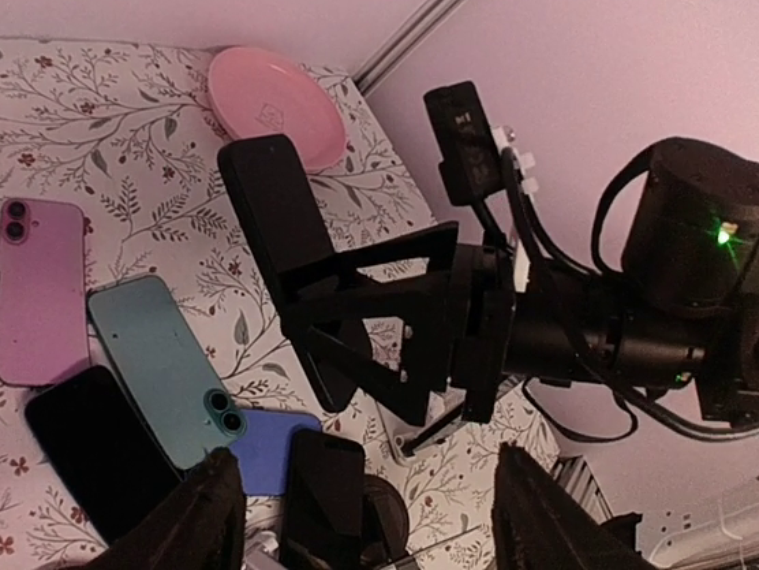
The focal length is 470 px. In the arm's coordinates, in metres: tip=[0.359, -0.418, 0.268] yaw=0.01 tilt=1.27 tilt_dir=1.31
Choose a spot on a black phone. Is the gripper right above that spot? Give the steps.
Black phone: at (100, 447)
Going straight down, the gripper lands at: (118, 509)
Error right in the picture ≈ -0.021 m
Error up in the picture ≈ 0.037 m
Picture right, in the arm's axes = (cos(yaw), sin(yaw)) = (cos(0.01), sin(0.01)) = (1.000, 0.010)
Picture up, in the arm's axes = (-sin(yaw), cos(yaw)) = (-0.010, 1.000)
Move = error right × picture right + error up × picture up = -0.021 × (1.000, 0.010) + 0.037 × (-0.010, 1.000) = (-0.021, 0.037) m
Goal = tip + move = (0.359, -0.418) + (-0.021, 0.037) = (0.338, -0.381) m
Distance to move = √((-0.021)² + 0.037²) = 0.043 m
Lined up (within 0.02 m)? 0.043 ≥ 0.02, so no
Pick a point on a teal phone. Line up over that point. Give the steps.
Teal phone: at (194, 418)
Going straight down, the gripper lands at: (118, 509)
Error right in the picture ≈ 0.041 m
Error up in the picture ≈ 0.078 m
Picture right, in the arm's axes = (cos(yaw), sin(yaw)) = (cos(0.01), sin(0.01)) = (1.000, 0.010)
Picture up, in the arm's axes = (-sin(yaw), cos(yaw)) = (-0.010, 1.000)
Move = error right × picture right + error up × picture up = 0.041 × (1.000, 0.010) + 0.078 × (-0.010, 1.000) = (0.040, 0.078) m
Goal = tip + move = (0.359, -0.418) + (0.040, 0.078) = (0.399, -0.340) m
Distance to move = √(0.040² + 0.078²) = 0.088 m
Already lined up (within 0.02 m)? 0.088 ≥ 0.02, so no
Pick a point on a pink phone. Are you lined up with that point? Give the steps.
Pink phone: at (41, 345)
Going straight down, the gripper lands at: (118, 509)
Error right in the picture ≈ -0.079 m
Error up in the picture ≈ 0.092 m
Picture right, in the arm's axes = (cos(yaw), sin(yaw)) = (cos(0.01), sin(0.01)) = (1.000, 0.010)
Picture up, in the arm's axes = (-sin(yaw), cos(yaw)) = (-0.010, 1.000)
Move = error right × picture right + error up × picture up = -0.079 × (1.000, 0.010) + 0.092 × (-0.010, 1.000) = (-0.080, 0.091) m
Goal = tip + move = (0.359, -0.418) + (-0.080, 0.091) = (0.279, -0.327) m
Distance to move = √((-0.080)² + 0.091²) = 0.121 m
Lined up (within 0.02 m)? 0.121 ≥ 0.02, so no
